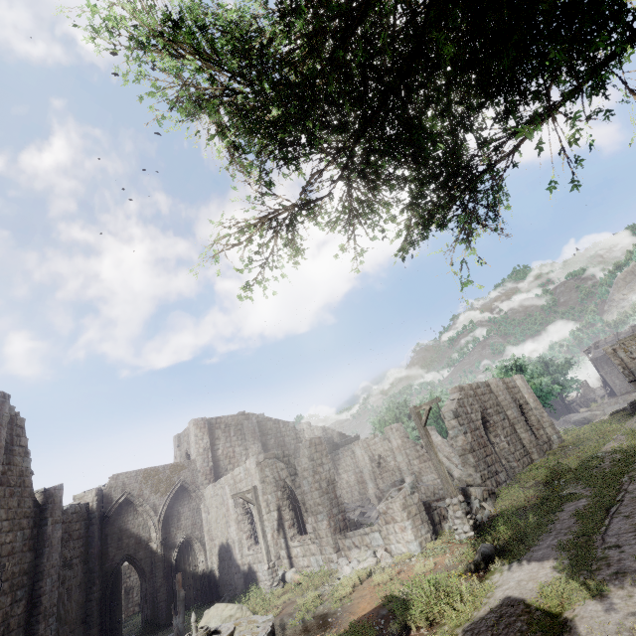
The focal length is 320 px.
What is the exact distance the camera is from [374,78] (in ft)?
11.1

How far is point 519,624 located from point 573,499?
7.50m

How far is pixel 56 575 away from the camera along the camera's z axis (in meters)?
16.3

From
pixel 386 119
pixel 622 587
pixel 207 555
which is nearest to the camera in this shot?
pixel 386 119

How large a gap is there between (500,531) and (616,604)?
5597 mm

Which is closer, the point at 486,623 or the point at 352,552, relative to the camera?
the point at 486,623

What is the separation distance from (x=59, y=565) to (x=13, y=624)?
2.95 metres

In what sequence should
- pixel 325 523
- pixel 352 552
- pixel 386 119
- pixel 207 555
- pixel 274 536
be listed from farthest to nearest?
pixel 207 555, pixel 274 536, pixel 325 523, pixel 352 552, pixel 386 119

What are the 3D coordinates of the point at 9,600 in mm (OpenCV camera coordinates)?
(-13372, 12252, 13781)

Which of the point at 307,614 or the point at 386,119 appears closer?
the point at 386,119

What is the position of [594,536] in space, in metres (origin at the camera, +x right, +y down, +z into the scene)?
(6.78, 5.34, 7.79)

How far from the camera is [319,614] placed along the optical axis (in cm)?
947

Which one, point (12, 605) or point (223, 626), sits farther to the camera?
point (12, 605)

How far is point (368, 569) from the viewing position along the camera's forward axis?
11.7 metres

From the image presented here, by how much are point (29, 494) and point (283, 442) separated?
2093 cm

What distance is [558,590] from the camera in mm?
6074

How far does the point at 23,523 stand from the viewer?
15.4 meters

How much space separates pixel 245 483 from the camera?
21500 millimetres

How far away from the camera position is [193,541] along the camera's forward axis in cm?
2428

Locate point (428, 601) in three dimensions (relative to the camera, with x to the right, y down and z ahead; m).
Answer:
(2.52, 6.46, 7.25)

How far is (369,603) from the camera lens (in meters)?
8.94

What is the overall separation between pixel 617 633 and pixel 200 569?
2732cm

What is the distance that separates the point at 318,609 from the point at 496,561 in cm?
563
